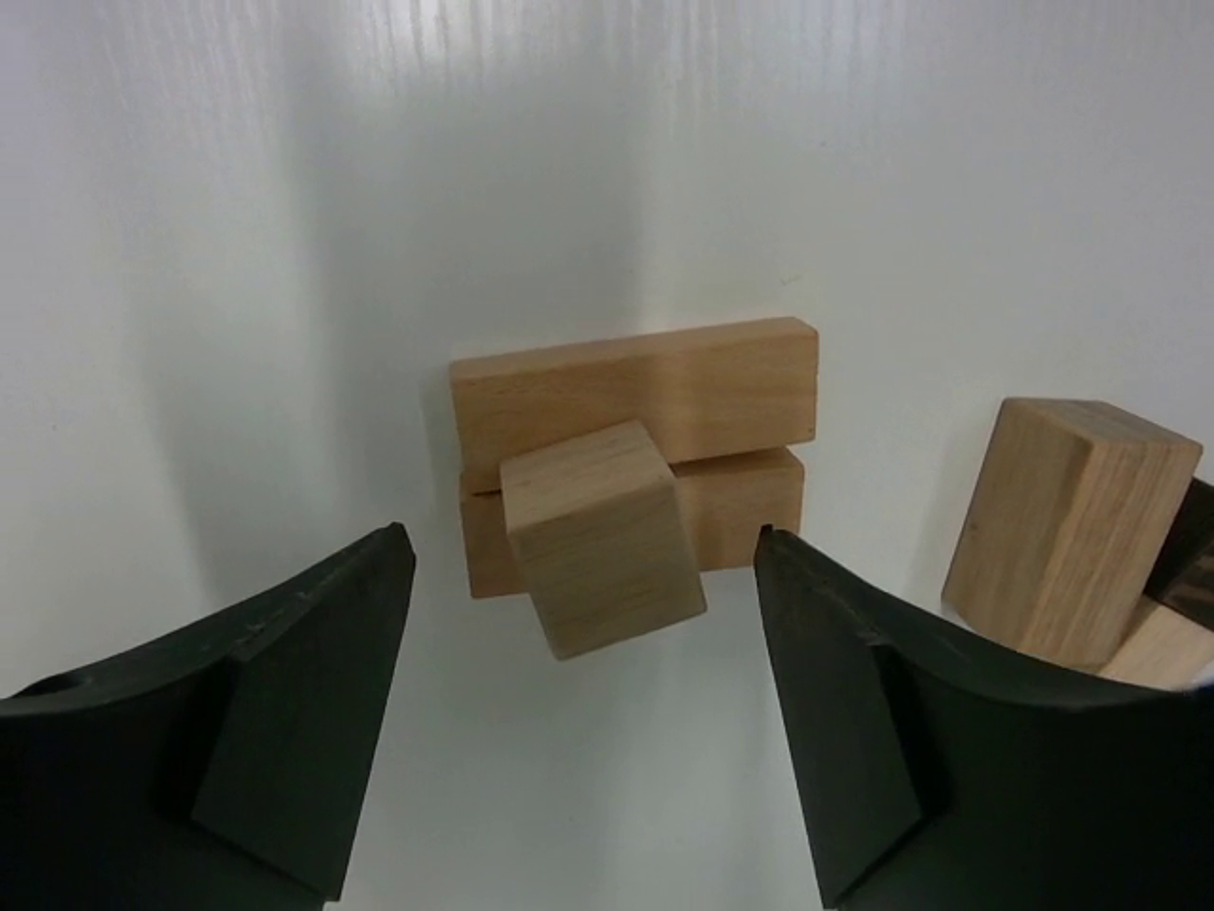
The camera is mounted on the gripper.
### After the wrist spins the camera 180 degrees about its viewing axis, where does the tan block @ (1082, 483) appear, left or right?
left

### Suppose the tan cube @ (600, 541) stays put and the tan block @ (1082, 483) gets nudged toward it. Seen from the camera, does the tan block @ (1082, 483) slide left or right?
left

